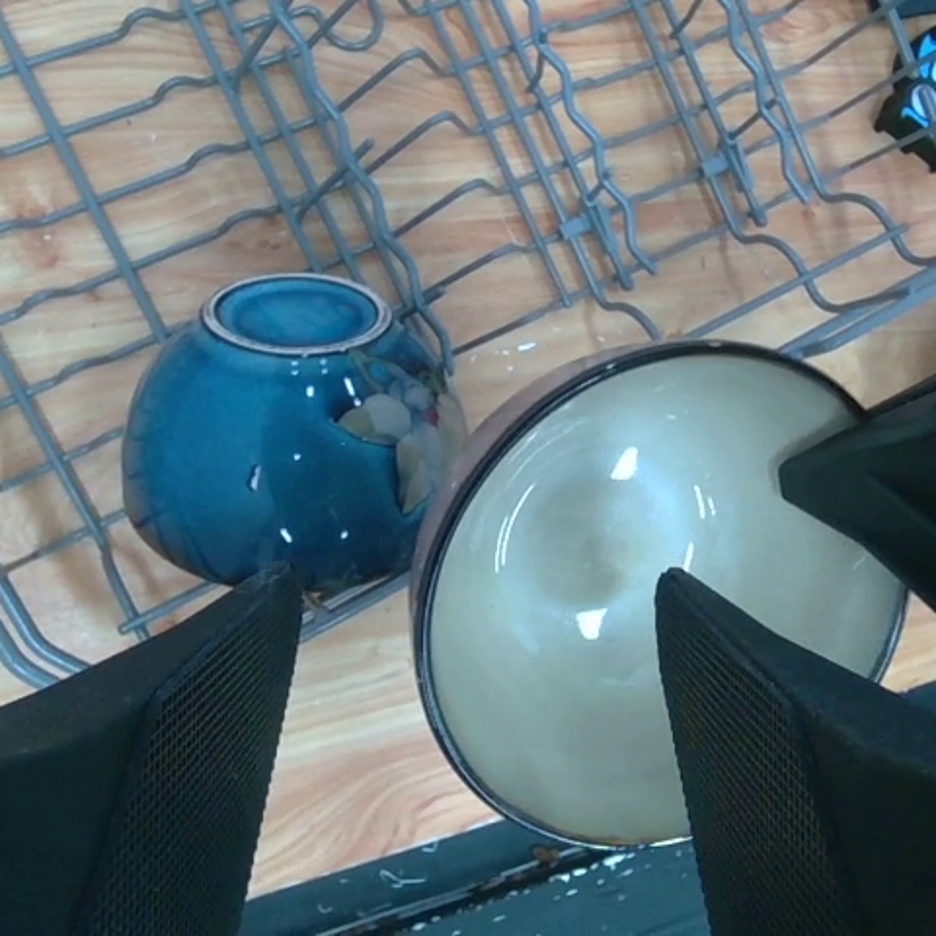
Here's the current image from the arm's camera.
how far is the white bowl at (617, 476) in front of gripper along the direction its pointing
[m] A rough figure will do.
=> 0.07 m forward.
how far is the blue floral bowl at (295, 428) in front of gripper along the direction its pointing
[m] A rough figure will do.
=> 0.09 m forward.
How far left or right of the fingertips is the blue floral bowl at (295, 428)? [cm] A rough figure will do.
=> Estimate: 5 cm left.
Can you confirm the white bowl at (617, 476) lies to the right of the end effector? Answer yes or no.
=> yes
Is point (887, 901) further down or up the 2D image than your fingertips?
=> In the 2D image, point (887, 901) appears further down.
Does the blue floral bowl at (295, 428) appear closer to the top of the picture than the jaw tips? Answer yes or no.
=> Yes.
